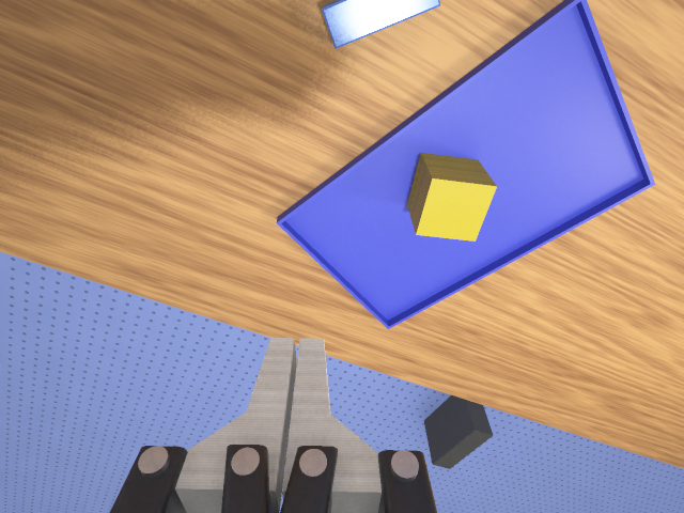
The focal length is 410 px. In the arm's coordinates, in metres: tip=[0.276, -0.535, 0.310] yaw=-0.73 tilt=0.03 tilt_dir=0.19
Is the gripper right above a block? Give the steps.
Block: pixel (369, 16)
Going straight down, the gripper lands at: (325, 71)
Error right in the image ~ 0.032 m
Error up in the image ~ 0.042 m
Image right, in the arm's axes = (cos(yaw), sin(yaw)) = (cos(-0.73), sin(-0.73)) = (0.745, -0.667)
Image up, in the arm's axes = (-sin(yaw), cos(yaw)) = (0.667, 0.745)
Move = error right * image right + error up * image up = 0.032 * (0.745, -0.667) + 0.042 * (0.667, 0.745) = (0.052, 0.010) m
New position = tip + move = (0.276, -0.535) + (0.052, 0.010) = (0.328, -0.525) m
Length of the move = sqrt(0.052**2 + 0.010**2) = 0.053 m
Lined up (within 0.02 m)? 0.053 >= 0.02, so no
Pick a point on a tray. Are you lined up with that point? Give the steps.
Tray: pixel (525, 140)
Going straight down, the gripper lands at: (325, 71)
Error right in the image ~ 0.180 m
Error up in the image ~ -0.053 m
Image right, in the arm's axes = (cos(yaw), sin(yaw)) = (cos(-0.73), sin(-0.73)) = (0.745, -0.667)
Image up, in the arm's axes = (-sin(yaw), cos(yaw)) = (0.667, 0.745)
Move = error right * image right + error up * image up = 0.180 * (0.745, -0.667) + (-0.053) * (0.667, 0.745) = (0.099, -0.160) m
New position = tip + move = (0.276, -0.535) + (0.099, -0.160) = (0.375, -0.695) m
Length of the move = sqrt(0.099**2 + (-0.160)**2) = 0.188 m
Lined up (within 0.02 m)? 0.188 >= 0.02, so no
